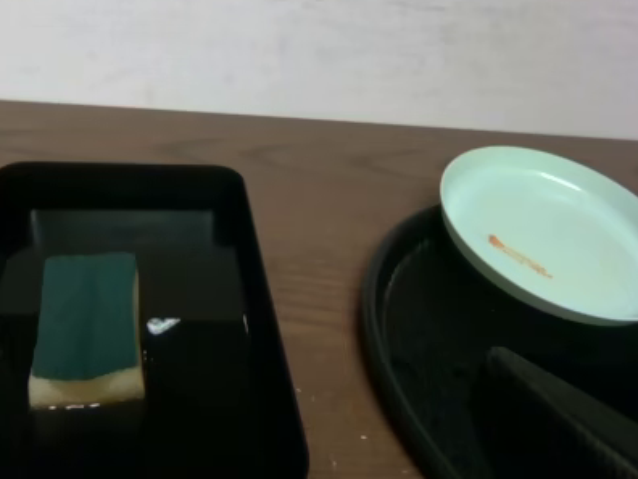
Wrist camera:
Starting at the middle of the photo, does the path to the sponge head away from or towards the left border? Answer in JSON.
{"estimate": "towards"}
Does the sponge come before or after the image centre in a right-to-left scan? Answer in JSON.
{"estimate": "after"}
